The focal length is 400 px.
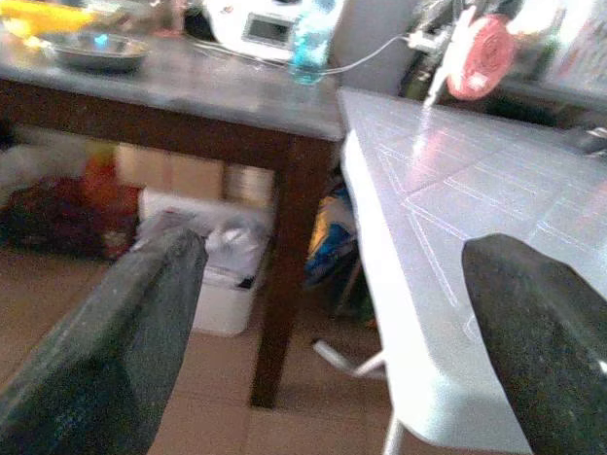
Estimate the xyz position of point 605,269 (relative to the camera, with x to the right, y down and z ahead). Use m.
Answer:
(0.252, 0.035, 0.328)

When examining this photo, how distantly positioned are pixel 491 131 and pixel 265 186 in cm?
64.4

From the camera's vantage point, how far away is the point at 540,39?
0.827 m

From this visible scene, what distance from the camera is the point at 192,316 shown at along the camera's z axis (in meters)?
0.094

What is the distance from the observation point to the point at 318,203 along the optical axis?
641 millimetres

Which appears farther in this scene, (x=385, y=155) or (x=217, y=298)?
(x=217, y=298)

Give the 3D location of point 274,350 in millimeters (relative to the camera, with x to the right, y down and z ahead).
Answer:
(-61, 261, 839)

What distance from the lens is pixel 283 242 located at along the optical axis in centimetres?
68.3

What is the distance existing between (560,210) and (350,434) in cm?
72.5

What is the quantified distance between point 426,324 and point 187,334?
0.167 m

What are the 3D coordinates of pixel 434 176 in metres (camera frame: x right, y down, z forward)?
(0.151, -0.059, 0.452)

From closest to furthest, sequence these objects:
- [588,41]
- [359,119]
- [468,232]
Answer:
[468,232], [359,119], [588,41]

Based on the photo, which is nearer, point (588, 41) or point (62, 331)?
point (62, 331)

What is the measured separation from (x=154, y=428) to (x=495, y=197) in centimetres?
43.3

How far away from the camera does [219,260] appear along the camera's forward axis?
99.0 cm

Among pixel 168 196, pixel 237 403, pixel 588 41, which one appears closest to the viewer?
pixel 588 41

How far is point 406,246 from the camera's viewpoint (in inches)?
11.71

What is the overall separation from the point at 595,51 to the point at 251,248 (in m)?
0.871

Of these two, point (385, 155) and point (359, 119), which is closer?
point (385, 155)

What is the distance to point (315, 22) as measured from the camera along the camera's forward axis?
0.734 m

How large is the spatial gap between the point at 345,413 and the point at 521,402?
3.237 feet

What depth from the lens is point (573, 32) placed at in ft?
2.563

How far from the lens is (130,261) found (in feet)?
0.248
